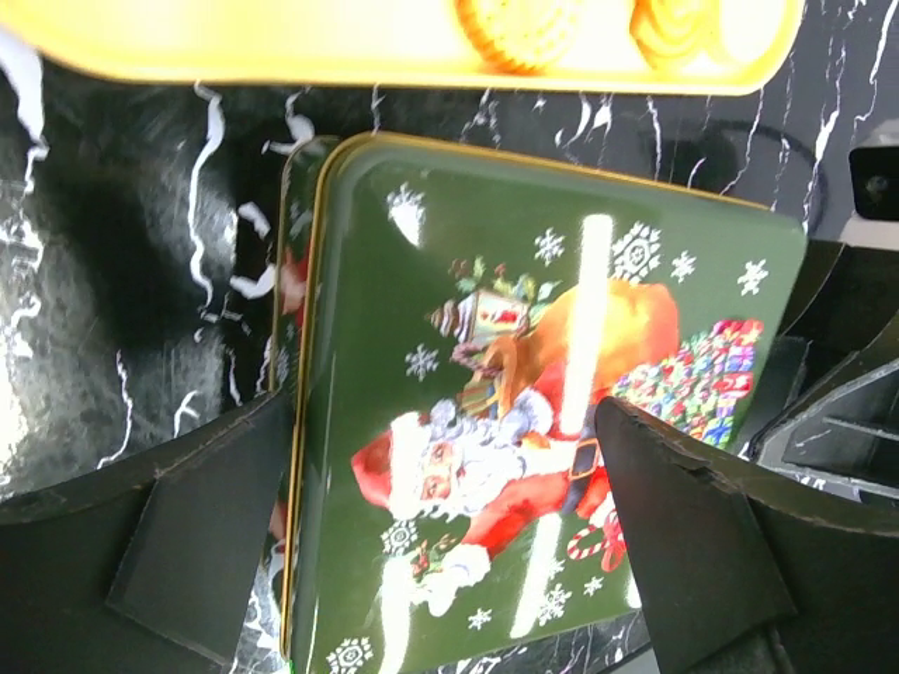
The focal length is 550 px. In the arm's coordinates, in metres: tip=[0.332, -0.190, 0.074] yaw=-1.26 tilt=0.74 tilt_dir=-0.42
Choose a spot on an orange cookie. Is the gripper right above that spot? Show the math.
Orange cookie: pixel (520, 35)
Going straight down, the gripper lands at: (442, 411)
Gap right in the picture ≈ 0.056 m
Gap up in the picture ≈ 0.104 m
Picture right, in the arm's axes = (cos(yaw), sin(yaw)) = (cos(-1.26), sin(-1.26)) = (0.306, -0.952)
Picture up, in the arm's axes = (-sin(yaw), cos(yaw)) = (0.952, 0.306)
Move = gap right × picture right + gap up × picture up = 0.056 × (0.306, -0.952) + 0.104 × (0.952, 0.306) = (0.116, -0.021) m
New position = tip + move = (0.332, -0.190) + (0.116, -0.021) = (0.448, -0.211) m
Distance to move = √(0.116² + (-0.021)²) = 0.118 m
Lined up (within 0.02 m)? 0.118 ≥ 0.02, so no
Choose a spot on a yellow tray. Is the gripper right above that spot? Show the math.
Yellow tray: pixel (403, 42)
Going straight down, the gripper lands at: (442, 411)
Gap right in the picture ≈ 0.018 m (measured in the arm's xy plane; from this camera angle, the point appears left of the landing spot)
Gap up in the picture ≈ 0.099 m
Picture right, in the arm's axes = (cos(yaw), sin(yaw)) = (cos(-1.26), sin(-1.26)) = (0.306, -0.952)
Picture up, in the arm's axes = (-sin(yaw), cos(yaw)) = (0.952, 0.306)
Move = gap right × picture right + gap up × picture up = 0.018 × (0.306, -0.952) + 0.099 × (0.952, 0.306) = (0.100, 0.013) m
New position = tip + move = (0.332, -0.190) + (0.100, 0.013) = (0.432, -0.177) m
Distance to move = √(0.100² + 0.013²) = 0.101 m
Lined up (within 0.02 m)? 0.101 ≥ 0.02, so no
